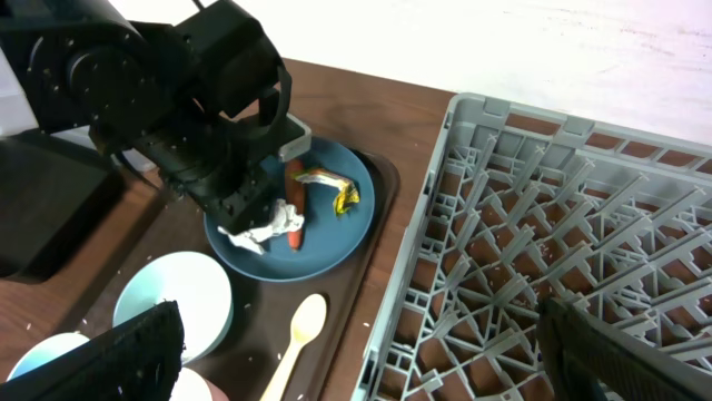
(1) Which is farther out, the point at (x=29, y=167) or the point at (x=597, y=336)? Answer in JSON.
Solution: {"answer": "point at (x=29, y=167)"}
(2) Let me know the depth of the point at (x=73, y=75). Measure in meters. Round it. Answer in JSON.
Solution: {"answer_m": 0.18}
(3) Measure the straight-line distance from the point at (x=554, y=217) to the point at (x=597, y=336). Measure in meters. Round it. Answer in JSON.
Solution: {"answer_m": 0.43}
